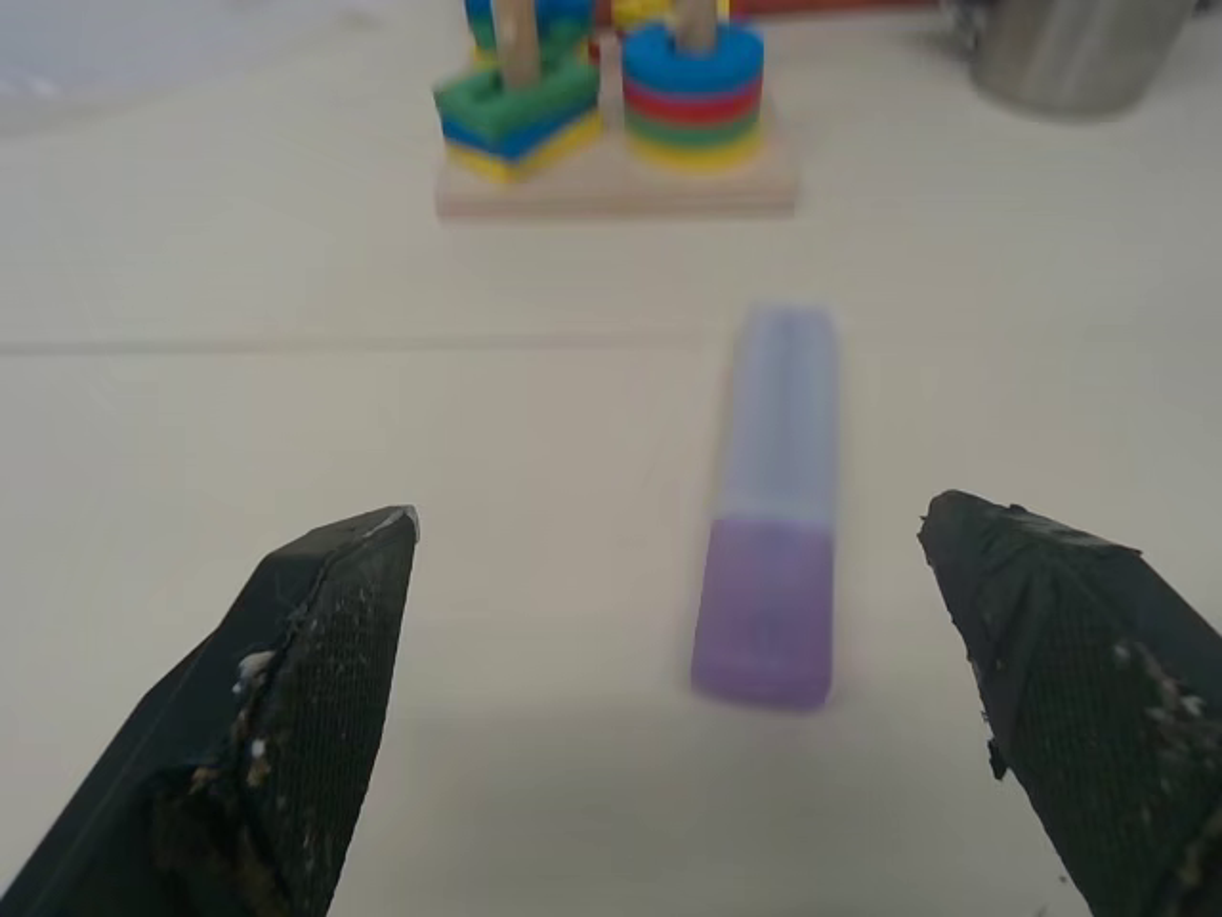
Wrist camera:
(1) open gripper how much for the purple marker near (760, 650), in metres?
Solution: 0.025 m
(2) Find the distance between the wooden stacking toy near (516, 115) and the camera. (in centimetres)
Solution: 25.7 cm
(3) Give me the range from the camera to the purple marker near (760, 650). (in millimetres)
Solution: 142 mm
